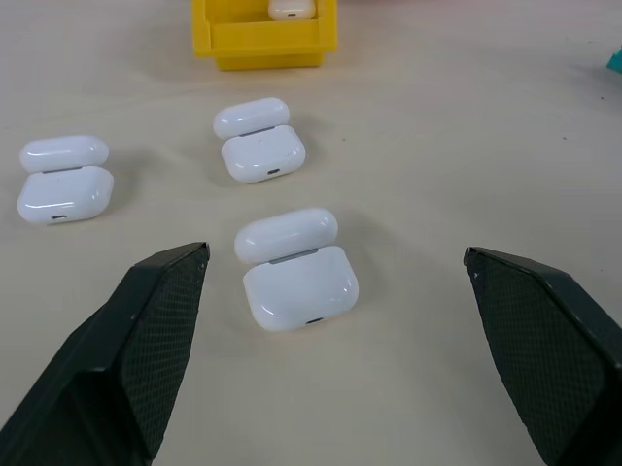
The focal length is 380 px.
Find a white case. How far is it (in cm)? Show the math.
Position in the image: (303, 285)
Edge pixels: (280, 215), (312, 322)
Apparent span = √((312 − 280)² + (322 − 215)²) = 112 px
Real span ≈ 5.6 cm
Distance from the camera = focal length × real span ÷ apparent span = 380 × 5.6 ÷ 112 = 19.0 cm
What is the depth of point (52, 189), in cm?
22.6
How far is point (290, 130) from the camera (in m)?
0.26
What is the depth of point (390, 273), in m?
0.20
